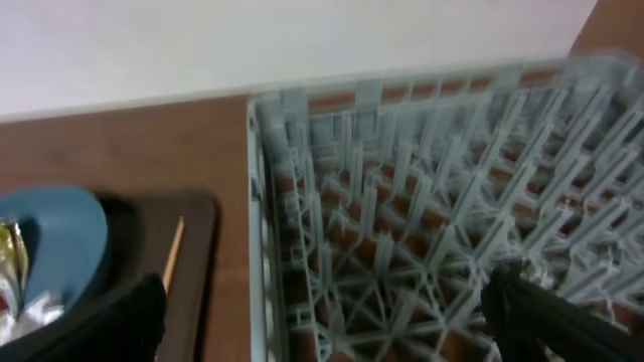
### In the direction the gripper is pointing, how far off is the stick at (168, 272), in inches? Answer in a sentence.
The along-axis distance from the fingertips to the stick at (168, 272) works out to 8.1 in.

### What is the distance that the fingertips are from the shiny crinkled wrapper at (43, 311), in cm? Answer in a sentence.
Right now, the shiny crinkled wrapper at (43, 311) is 34.5 cm from the gripper tips.

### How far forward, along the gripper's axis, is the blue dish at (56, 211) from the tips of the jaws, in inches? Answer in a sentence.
Along where the gripper points, the separation between its tips and the blue dish at (56, 211) is 10.1 in.

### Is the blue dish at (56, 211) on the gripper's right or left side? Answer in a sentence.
Relative to the end effector, the blue dish at (56, 211) falls on the left.

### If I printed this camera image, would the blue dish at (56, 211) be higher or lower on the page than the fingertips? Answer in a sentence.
In the camera image, the blue dish at (56, 211) appears higher than the fingertips.

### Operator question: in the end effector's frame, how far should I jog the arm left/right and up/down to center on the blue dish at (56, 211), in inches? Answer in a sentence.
It's 12.3 in to the left and 4.8 in down in the gripper's frame.

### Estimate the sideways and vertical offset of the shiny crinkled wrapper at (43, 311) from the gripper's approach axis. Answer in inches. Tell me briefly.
Go 10.2 in to the left and 6.6 in down.

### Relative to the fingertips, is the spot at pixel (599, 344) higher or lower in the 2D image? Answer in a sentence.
In the 2D image, the spot at pixel (599, 344) appears lower than the fingertips.

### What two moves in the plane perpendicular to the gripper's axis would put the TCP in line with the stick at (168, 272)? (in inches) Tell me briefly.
It's 6.5 in to the left and 6.5 in down.

